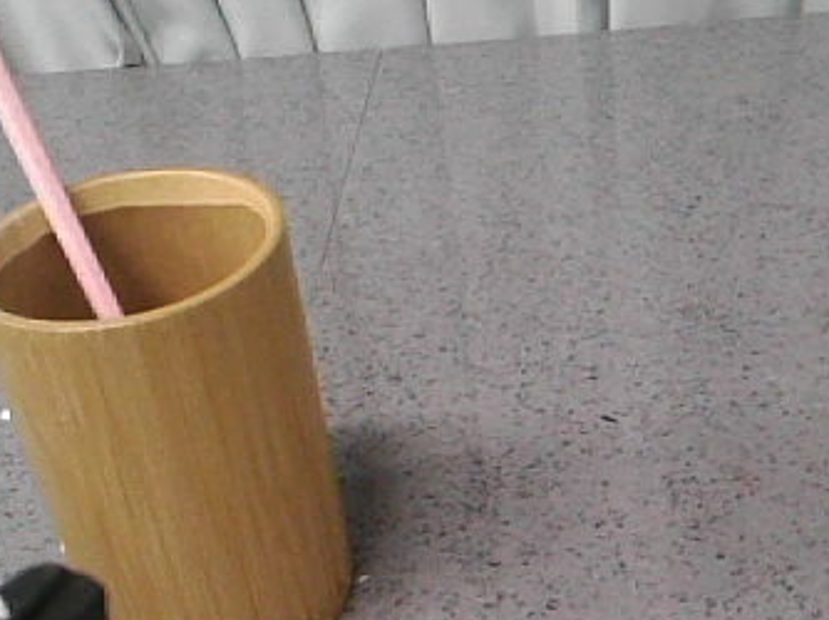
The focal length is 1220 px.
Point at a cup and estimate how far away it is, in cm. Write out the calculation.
Location: (170, 422)
Endpoints: (40, 483), (314, 374)
Apparent size = √((314 − 40)² + (483 − 374)²) = 295 px
True size ≈ 7.6 cm
Distance = focal length × true size ÷ apparent size = 1220 × 7.6 ÷ 295 = 31.4 cm
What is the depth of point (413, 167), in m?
0.617
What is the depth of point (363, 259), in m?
0.548
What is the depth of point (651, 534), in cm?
39.0
